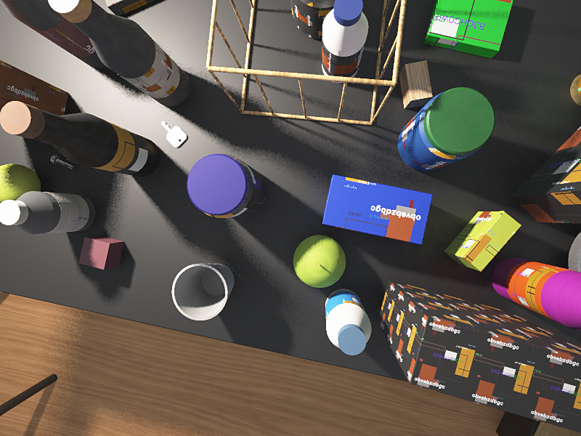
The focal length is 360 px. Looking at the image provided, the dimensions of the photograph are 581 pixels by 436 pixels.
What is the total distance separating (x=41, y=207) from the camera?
1.524 ft

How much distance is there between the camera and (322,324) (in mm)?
537

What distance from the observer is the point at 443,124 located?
0.386 metres

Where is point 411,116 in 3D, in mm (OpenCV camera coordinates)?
(174, -146, 523)

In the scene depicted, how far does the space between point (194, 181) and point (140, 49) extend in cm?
15.7

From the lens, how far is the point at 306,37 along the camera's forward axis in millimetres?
534

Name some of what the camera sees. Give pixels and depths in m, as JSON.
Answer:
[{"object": "box", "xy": [483, 354], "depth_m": 0.333}, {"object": "key", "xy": [175, 135], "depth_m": 0.549}, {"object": "jar", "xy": [447, 129], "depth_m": 0.386}, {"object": "bottle", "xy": [128, 51], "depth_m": 0.396}]

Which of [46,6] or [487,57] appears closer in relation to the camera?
[46,6]

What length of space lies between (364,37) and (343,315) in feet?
1.056

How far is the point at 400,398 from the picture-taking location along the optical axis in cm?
122.6

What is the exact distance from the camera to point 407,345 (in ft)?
1.227

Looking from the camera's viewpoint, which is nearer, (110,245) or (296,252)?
(296,252)

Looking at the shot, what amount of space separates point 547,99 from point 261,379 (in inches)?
45.09

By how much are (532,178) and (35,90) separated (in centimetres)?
69.6

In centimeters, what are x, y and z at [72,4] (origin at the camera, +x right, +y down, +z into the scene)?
(-19.2, -18.8, 32.1)

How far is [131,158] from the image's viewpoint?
0.476 metres

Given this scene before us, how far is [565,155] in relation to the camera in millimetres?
472

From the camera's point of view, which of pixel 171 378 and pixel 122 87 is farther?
pixel 171 378
